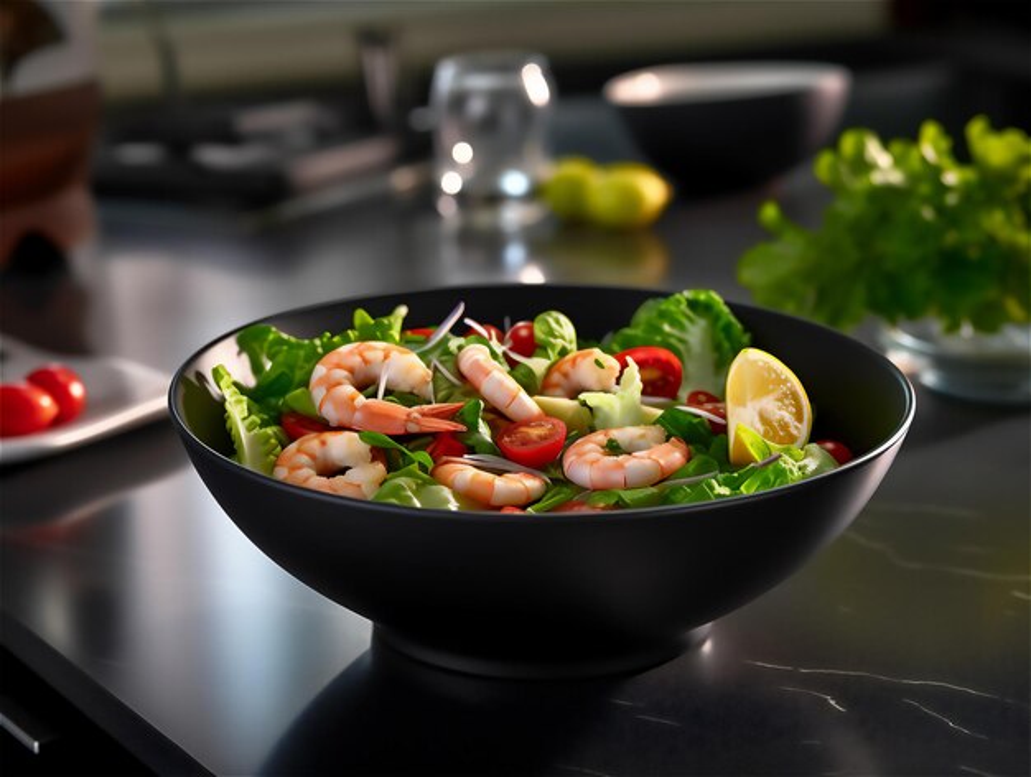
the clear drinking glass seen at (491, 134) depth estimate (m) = 1.49
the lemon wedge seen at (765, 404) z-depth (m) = 0.82
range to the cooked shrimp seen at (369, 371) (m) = 0.82
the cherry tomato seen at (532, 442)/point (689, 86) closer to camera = cherry tomato seen at (532, 442)
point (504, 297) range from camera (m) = 0.93
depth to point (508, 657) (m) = 0.78
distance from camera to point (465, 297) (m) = 0.92
